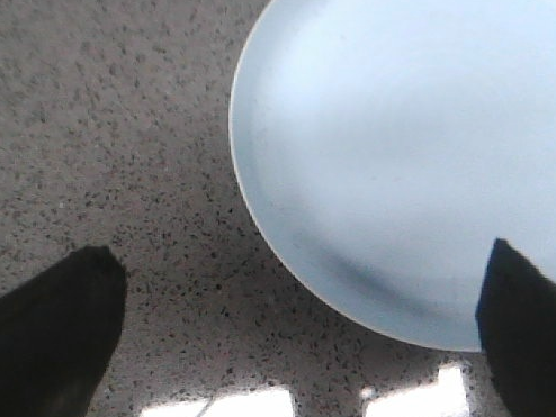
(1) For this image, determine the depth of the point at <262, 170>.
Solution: 22.8 cm
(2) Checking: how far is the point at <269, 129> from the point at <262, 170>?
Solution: 1.9 cm
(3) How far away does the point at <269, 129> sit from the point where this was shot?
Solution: 23.5 cm
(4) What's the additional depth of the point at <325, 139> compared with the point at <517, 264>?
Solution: 14.6 cm
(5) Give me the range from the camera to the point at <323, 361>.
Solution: 22.5 cm
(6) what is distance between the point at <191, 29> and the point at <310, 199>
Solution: 9.7 cm
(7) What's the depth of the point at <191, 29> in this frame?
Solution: 25.2 cm
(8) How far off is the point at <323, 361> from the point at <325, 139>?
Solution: 9.2 cm
